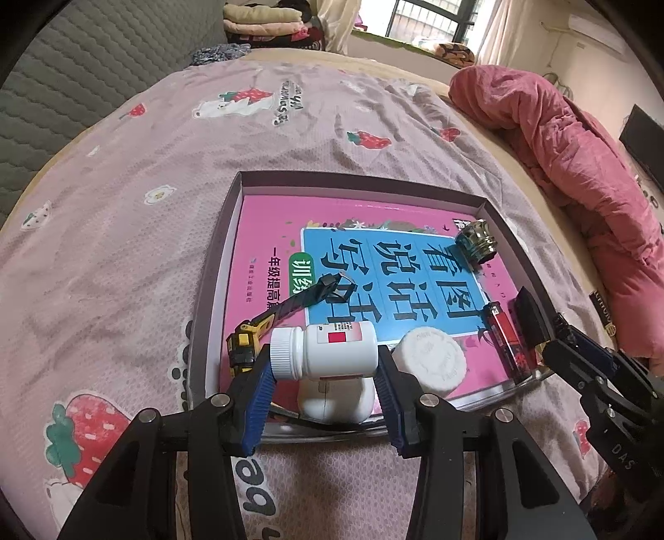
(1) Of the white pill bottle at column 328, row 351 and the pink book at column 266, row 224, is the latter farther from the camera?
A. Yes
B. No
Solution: A
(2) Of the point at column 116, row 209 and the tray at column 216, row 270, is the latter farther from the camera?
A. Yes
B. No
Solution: B
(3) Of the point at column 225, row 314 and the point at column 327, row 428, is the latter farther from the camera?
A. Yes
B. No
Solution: B
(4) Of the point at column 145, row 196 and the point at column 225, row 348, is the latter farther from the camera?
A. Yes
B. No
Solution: B
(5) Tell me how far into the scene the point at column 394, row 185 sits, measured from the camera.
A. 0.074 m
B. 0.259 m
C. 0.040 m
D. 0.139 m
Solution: B
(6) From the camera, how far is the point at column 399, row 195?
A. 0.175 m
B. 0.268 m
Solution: B
